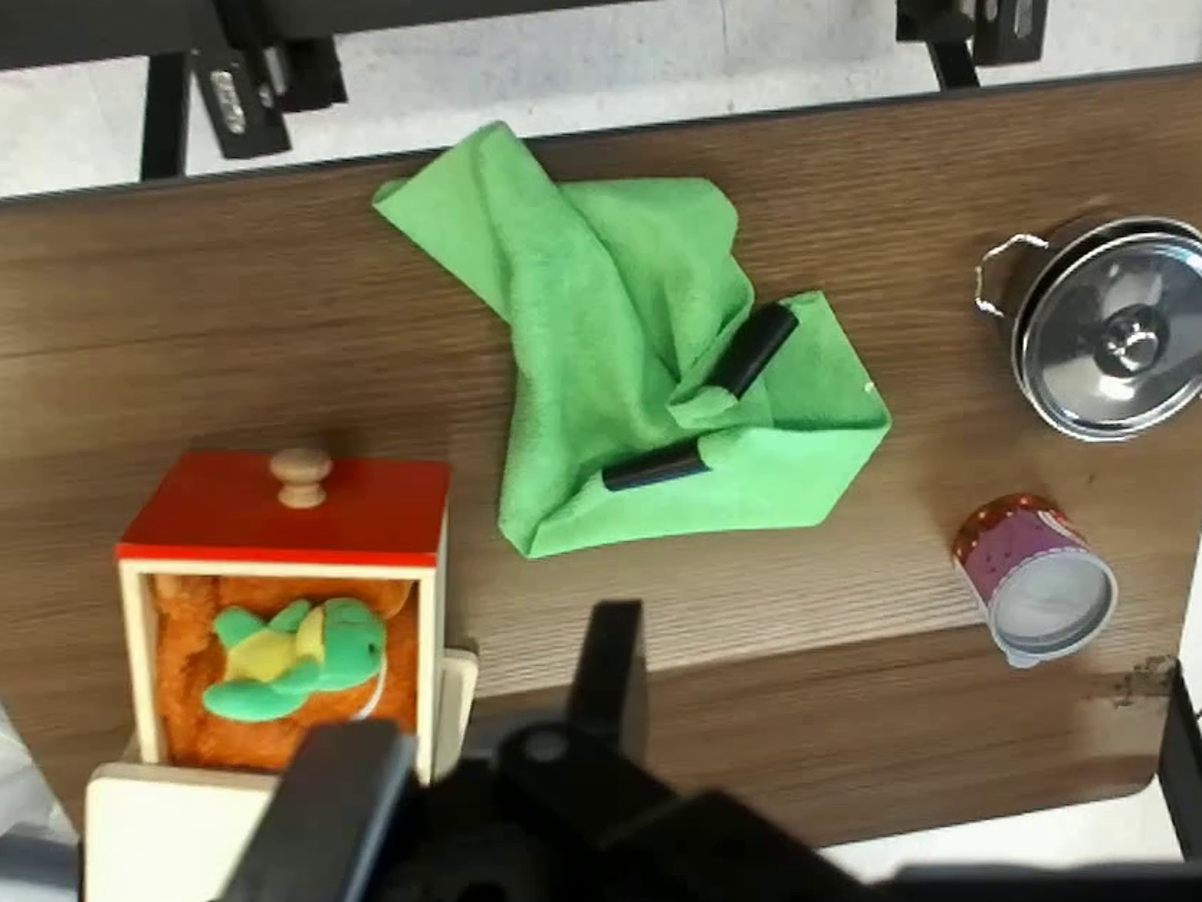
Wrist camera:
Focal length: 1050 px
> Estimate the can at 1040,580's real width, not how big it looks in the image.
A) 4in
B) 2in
B
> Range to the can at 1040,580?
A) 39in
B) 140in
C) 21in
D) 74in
C
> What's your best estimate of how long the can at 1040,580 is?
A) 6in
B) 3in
B
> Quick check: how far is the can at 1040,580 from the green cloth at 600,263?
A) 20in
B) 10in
B
